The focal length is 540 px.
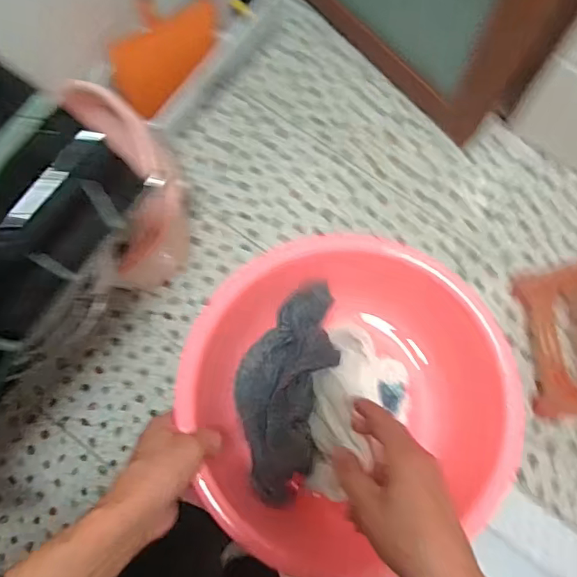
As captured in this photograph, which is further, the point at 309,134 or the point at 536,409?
the point at 309,134

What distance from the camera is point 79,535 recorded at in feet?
1.255

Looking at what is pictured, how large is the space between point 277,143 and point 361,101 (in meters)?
0.232

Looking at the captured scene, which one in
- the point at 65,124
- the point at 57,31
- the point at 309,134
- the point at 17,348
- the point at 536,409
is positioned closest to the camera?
the point at 65,124

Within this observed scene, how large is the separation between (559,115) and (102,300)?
1.065m

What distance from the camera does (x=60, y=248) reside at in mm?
527

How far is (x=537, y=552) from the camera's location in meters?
1.172

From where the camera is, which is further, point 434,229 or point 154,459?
point 434,229

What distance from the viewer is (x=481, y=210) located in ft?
4.177

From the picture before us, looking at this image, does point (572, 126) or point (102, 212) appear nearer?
point (102, 212)

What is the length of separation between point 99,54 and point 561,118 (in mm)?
1019

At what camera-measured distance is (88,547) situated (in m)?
0.383

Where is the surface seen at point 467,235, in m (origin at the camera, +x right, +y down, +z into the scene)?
(0.424, -0.127, 1.263)

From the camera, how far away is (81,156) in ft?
1.629

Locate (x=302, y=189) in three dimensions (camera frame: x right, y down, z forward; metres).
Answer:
(0.036, -0.245, 1.313)

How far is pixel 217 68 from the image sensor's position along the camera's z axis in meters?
1.239

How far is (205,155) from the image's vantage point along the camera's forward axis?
1.313 meters

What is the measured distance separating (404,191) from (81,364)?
85.9 centimetres

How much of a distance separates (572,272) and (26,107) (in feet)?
3.805

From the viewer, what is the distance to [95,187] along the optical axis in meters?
0.516

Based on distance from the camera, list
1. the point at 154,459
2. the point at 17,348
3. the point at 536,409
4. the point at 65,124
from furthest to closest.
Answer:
1. the point at 536,409
2. the point at 17,348
3. the point at 65,124
4. the point at 154,459

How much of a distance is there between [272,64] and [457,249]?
2.123ft

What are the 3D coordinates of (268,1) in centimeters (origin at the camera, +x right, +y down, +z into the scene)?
(-4.4, -65.5, 121.4)
